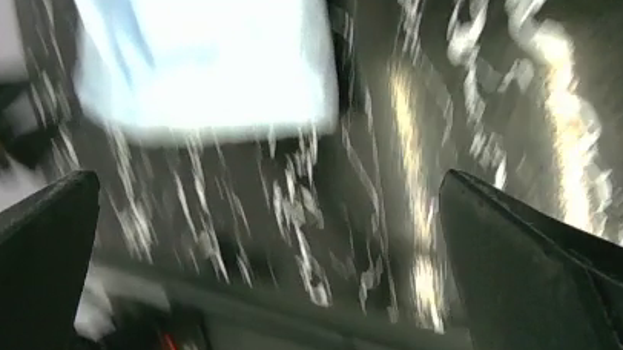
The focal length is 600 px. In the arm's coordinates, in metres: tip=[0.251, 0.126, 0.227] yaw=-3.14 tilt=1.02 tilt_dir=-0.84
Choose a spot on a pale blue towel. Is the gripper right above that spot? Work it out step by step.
Pale blue towel: at (204, 46)
Going straight down, the gripper lands at: (595, 92)
Gap right in the picture ≈ -0.291 m
Gap up in the picture ≈ 0.008 m
Picture right, in the arm's axes = (cos(yaw), sin(yaw)) = (cos(-3.14), sin(-3.14)) = (-1.000, -0.002)
Picture up, in the arm's axes = (-sin(yaw), cos(yaw)) = (0.002, -1.000)
Move = gap right × picture right + gap up × picture up = -0.291 × (-1.000, -0.002) + 0.008 × (0.002, -1.000) = (0.291, -0.007) m
New position = tip + move = (0.251, 0.126) + (0.291, -0.007) = (0.542, 0.119) m
Length of the move = √(0.291² + (-0.007)²) = 0.291 m
Lined up (within 0.02 m)? 0.291 ≥ 0.02, so no
